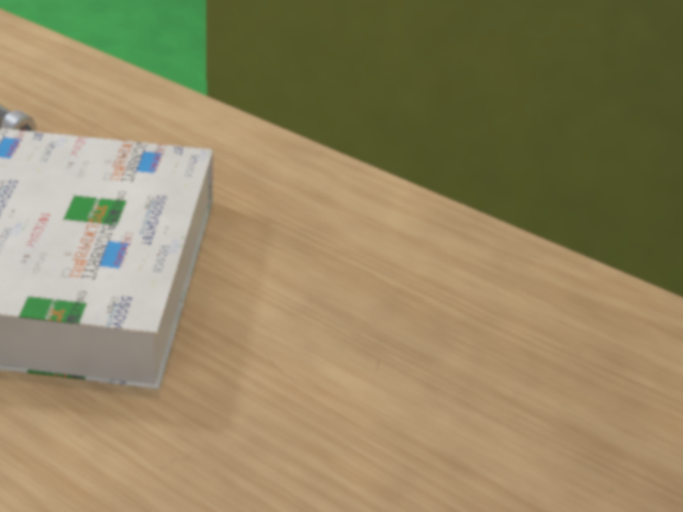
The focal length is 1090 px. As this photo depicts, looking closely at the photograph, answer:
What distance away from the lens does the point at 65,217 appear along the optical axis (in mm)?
508

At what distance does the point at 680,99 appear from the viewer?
876 millimetres

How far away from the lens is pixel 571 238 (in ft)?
3.29

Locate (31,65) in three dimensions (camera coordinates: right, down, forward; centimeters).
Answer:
(-19.8, -12.1, 68.0)

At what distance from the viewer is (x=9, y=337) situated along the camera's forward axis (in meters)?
0.47

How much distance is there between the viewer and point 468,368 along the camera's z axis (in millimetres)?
501

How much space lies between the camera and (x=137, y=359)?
46.7cm

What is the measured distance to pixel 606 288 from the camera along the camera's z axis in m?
0.55

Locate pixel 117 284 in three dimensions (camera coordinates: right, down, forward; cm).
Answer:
(-9.9, 1.2, 47.5)

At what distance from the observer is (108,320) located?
0.46m

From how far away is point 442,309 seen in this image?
1.741ft

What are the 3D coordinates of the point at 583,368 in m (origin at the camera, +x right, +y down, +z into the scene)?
(0.109, 0.051, 0.507)
